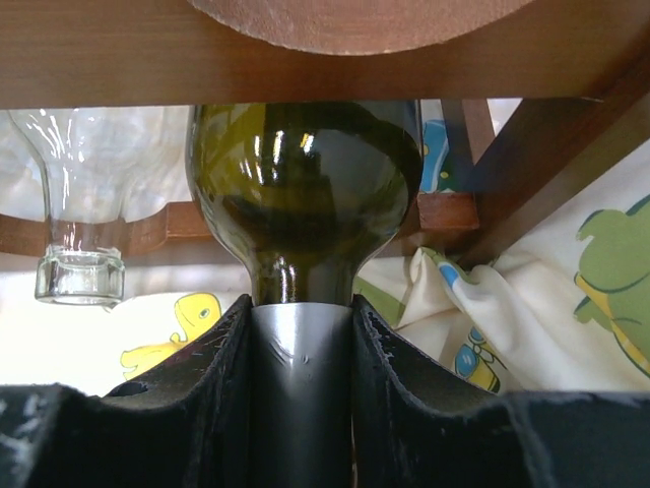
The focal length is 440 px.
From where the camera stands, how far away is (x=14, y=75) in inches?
3.26

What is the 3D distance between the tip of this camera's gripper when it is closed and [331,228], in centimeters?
4.8

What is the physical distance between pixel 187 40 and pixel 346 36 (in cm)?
3.0

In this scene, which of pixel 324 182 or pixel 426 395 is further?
pixel 324 182

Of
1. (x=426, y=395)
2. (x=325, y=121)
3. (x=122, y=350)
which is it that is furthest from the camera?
(x=122, y=350)

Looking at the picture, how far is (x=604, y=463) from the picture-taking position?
0.103 feet

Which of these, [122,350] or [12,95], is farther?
[122,350]

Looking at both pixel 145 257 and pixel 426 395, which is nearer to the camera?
pixel 426 395

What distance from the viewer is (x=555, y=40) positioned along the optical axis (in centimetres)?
8.4

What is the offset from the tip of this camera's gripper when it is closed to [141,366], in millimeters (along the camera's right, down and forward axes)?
(-59, 23, 7)

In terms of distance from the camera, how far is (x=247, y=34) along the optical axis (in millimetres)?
77

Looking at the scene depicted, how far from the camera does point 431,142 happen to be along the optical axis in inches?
8.61

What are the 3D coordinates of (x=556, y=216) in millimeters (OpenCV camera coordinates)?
(81, -10, 155)

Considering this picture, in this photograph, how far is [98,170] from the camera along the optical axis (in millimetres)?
167

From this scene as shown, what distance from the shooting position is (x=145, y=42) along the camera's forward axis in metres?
0.078

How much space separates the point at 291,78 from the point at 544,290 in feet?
0.369

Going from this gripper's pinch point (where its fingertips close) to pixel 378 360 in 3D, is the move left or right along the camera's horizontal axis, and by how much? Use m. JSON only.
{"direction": "right", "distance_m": 0.017}

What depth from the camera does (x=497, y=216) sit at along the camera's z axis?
0.514 ft

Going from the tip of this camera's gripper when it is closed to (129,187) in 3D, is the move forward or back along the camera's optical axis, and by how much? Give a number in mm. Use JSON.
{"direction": "forward", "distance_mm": 32}

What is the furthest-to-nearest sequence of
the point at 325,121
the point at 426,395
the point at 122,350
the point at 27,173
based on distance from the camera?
the point at 27,173
the point at 122,350
the point at 325,121
the point at 426,395

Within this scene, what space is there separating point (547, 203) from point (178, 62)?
115 mm

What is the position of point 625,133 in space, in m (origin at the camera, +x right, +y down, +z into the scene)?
(0.070, -0.026, 0.103)

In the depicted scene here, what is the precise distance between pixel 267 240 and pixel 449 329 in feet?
0.322

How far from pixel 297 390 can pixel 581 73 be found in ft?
0.310

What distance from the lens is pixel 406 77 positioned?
0.091 meters

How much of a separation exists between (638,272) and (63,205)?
193mm

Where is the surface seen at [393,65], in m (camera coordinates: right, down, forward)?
(0.014, -0.035, 0.087)
